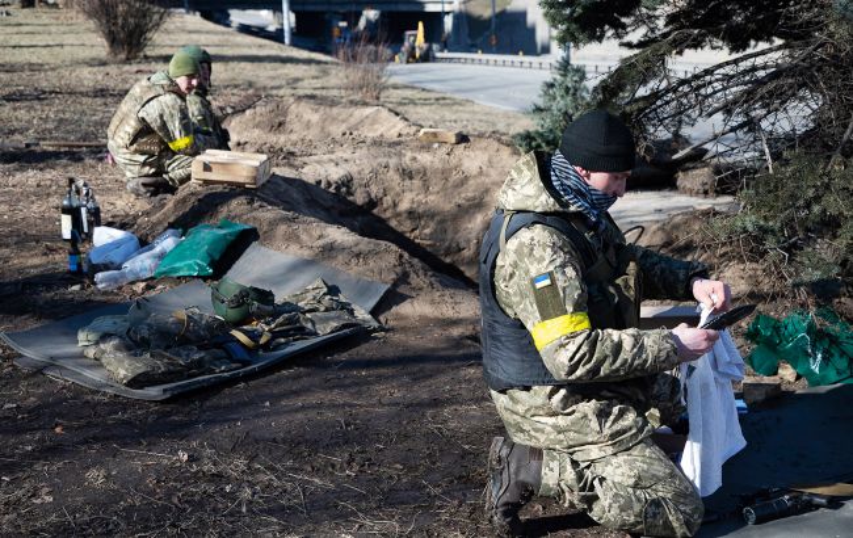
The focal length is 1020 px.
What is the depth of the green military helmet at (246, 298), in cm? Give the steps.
Opposite edges: (210, 292), (273, 310)
Physical size: about 39.3 cm
Size in the image = sqrt((273 - 210)^2 + (310 - 292)^2) = 66 px
Depth = focal length * physical size / size in the image = 1020 * 39.3 / 66 = 607.4 cm
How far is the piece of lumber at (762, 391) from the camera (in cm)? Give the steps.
Opposite edges: (741, 391), (782, 391)
Physical size: about 21.5 cm
Size in the image = 782 - 741 = 41 px
Depth = focal length * physical size / size in the image = 1020 * 21.5 / 41 = 534.9 cm
